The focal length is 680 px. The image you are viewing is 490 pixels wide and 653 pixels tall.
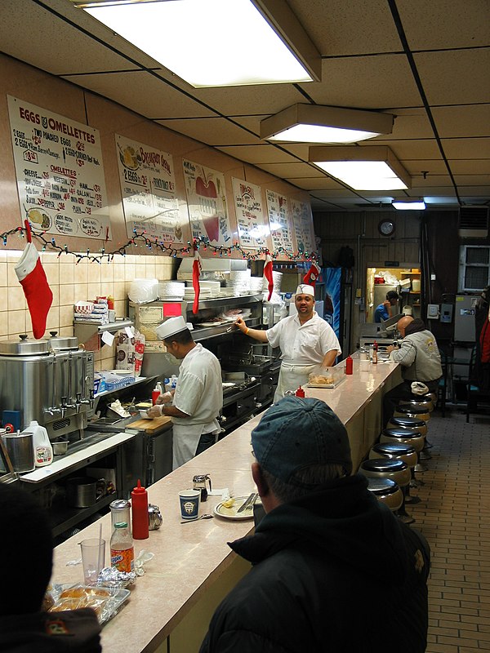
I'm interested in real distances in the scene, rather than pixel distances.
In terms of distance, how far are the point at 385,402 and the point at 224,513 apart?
18.2 ft

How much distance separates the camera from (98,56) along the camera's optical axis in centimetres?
339

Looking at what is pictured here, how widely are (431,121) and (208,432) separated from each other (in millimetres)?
2868

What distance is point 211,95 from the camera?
13.6ft

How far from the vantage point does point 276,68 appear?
3.04 metres

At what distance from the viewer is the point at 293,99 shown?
4160 mm

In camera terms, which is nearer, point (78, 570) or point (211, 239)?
point (78, 570)

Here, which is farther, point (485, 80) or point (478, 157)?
point (478, 157)

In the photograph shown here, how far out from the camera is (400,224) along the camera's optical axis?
1251 centimetres

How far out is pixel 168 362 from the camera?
19.6ft

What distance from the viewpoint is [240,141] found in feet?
18.5

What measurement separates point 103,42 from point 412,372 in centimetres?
629

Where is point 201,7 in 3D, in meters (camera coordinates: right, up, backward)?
(-0.15, 1.12, -2.37)

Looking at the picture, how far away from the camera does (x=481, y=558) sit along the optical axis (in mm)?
5547

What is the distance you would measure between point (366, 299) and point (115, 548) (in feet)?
36.4

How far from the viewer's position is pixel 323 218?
513 inches

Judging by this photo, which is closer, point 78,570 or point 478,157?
point 78,570

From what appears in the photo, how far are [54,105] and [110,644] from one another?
114 inches

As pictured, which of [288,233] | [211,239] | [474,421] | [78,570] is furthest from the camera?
[474,421]

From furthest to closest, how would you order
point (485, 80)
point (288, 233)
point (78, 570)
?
point (288, 233) > point (485, 80) > point (78, 570)

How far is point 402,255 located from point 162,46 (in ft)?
33.9

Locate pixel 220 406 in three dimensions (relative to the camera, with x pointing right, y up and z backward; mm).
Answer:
(-195, -645, -5473)

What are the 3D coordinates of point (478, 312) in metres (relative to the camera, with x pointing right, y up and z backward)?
(3.70, 0.23, -10.72)
